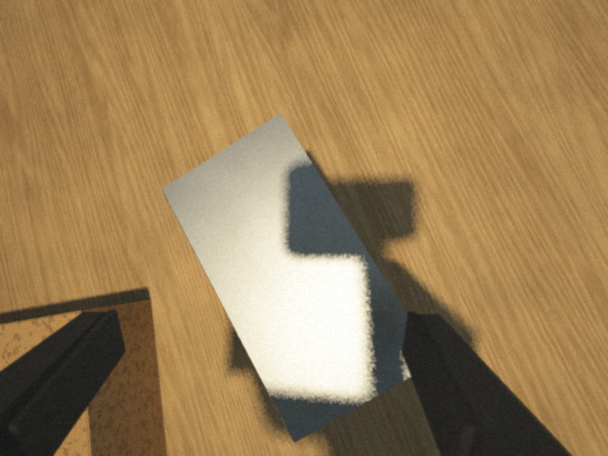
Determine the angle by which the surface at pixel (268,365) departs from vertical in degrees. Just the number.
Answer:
90
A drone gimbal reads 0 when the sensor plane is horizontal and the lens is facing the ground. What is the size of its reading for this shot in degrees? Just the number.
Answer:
11
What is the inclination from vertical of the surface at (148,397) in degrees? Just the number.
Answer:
0
